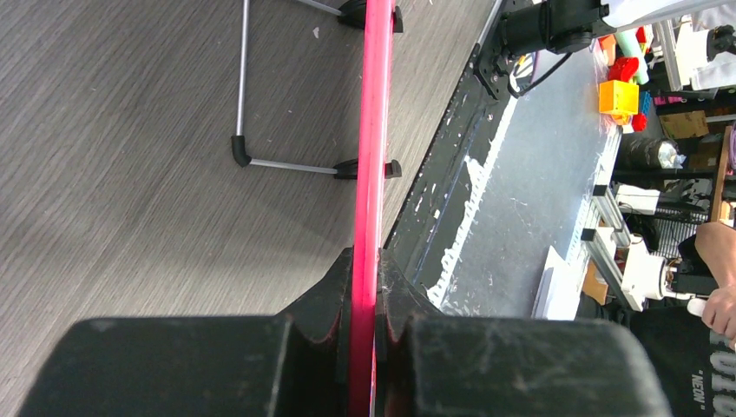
the spot at pixel (503, 147) z distance from camera	0.58 m
closer one (the spot at pixel (672, 325), the spot at pixel (183, 77))	the spot at pixel (183, 77)
more distant: the spot at pixel (62, 21) or the spot at pixel (649, 173)	the spot at pixel (649, 173)
further back: the spot at pixel (315, 77) or the spot at pixel (570, 304)	the spot at pixel (570, 304)
the spot at pixel (315, 77) ↔ the spot at pixel (62, 21) distance	0.19 m
